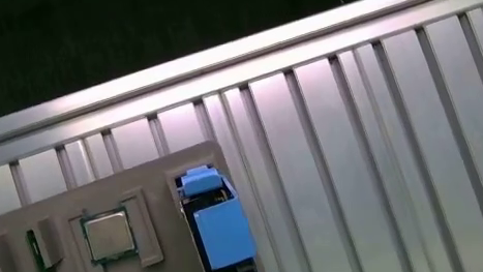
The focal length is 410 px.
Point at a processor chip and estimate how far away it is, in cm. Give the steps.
Pixel: (108, 231)
Edge pixels: (102, 214), (115, 258)
Size in pixels = √((115 − 102)² + (258 − 214)²) = 46 px
Actual size ≈ 3.4 cm
Distance from the camera = focal length × actual size / size in pixels = 410 × 3.4 / 46 = 30.3 cm
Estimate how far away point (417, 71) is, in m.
0.341
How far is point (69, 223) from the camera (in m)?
0.312
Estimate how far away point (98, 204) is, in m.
0.320
